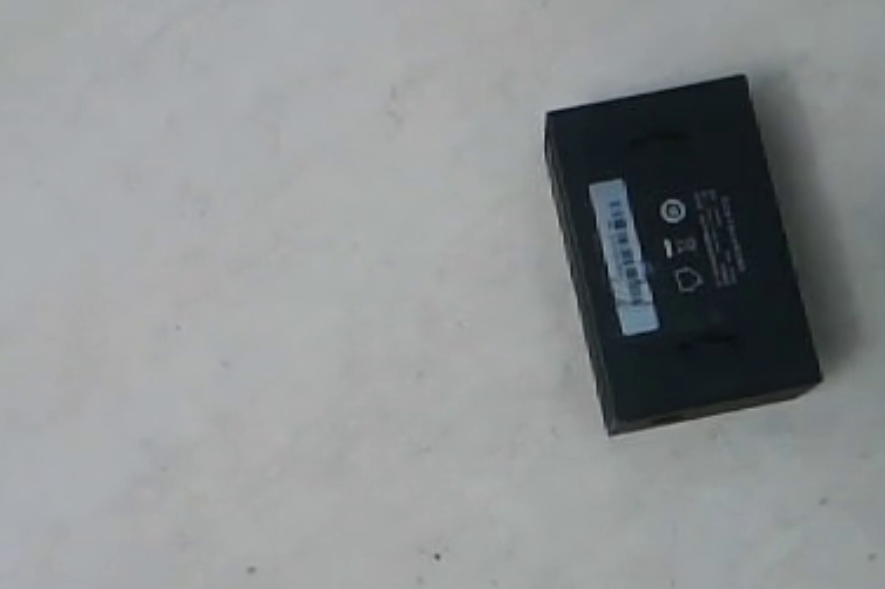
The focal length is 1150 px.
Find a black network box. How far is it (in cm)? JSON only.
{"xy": [693, 315], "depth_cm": 28.6}
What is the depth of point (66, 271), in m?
0.31
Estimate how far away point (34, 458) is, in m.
0.30
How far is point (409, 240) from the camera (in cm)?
31.1
